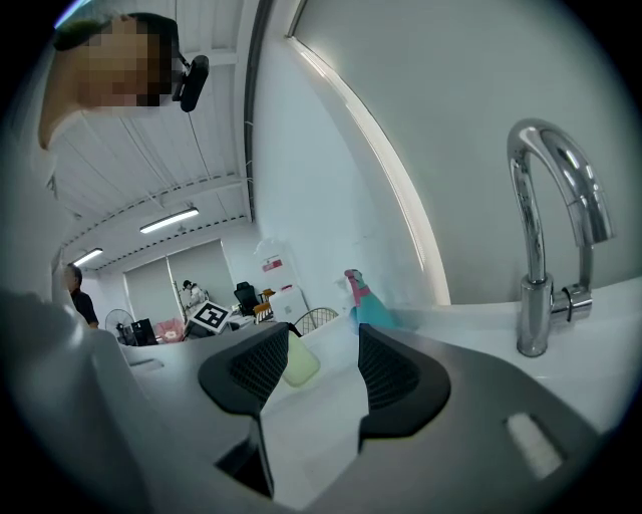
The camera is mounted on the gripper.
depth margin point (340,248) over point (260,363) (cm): 48.2
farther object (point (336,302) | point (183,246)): point (183,246)
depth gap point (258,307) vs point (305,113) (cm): 245.1
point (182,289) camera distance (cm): 283.2
